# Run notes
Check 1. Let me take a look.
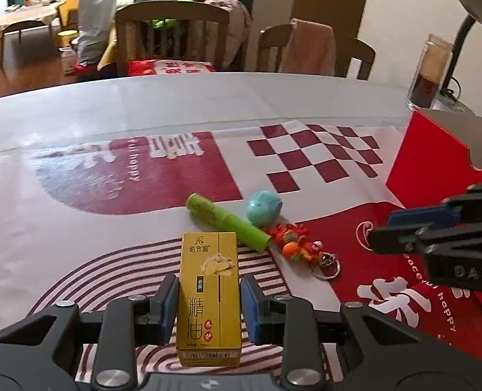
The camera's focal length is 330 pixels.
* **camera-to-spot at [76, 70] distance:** 211.8 cm.
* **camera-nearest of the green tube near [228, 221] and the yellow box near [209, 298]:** The yellow box.
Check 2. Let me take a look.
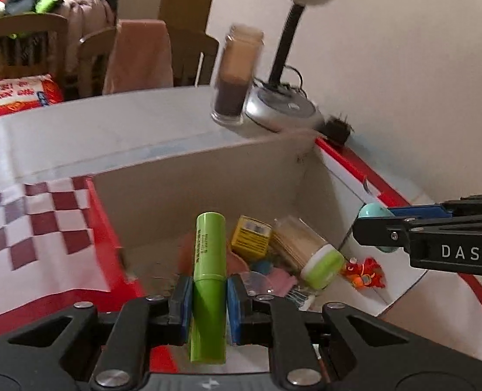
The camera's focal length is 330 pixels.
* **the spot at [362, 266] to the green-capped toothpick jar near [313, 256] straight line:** 9.3 cm.
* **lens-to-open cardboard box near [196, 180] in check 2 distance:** 32.8 cm.
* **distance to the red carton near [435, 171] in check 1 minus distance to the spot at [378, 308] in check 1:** 6.8 cm.
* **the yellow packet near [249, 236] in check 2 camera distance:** 29.2 cm.
